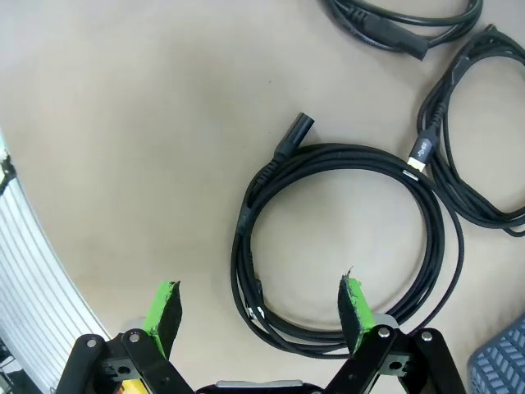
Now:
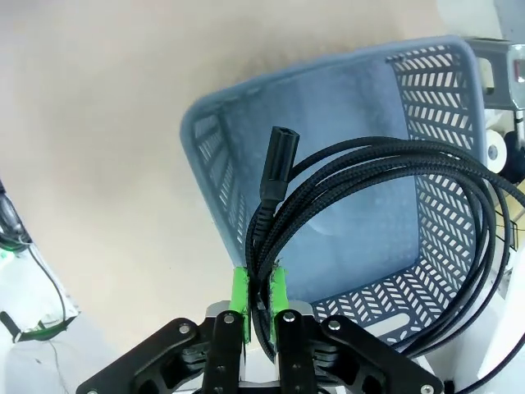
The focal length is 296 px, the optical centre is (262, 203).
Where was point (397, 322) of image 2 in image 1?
out of view
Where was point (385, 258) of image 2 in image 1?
out of view
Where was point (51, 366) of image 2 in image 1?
out of view
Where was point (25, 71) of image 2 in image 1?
[235, 352]
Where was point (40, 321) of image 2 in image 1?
out of view
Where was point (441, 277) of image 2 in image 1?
out of view
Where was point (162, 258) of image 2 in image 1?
out of view
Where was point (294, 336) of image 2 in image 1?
on the gripper
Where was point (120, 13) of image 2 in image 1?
[382, 291]
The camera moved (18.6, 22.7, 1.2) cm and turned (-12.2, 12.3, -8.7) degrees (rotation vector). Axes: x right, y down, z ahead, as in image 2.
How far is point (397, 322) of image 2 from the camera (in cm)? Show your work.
Same point in image 1: out of view, so can't triangulate
Estimated depth ≈ 31.0 cm
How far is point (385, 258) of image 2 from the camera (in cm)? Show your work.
Same point in image 1: out of view, so can't triangulate
Estimated depth ≈ 37.0 cm
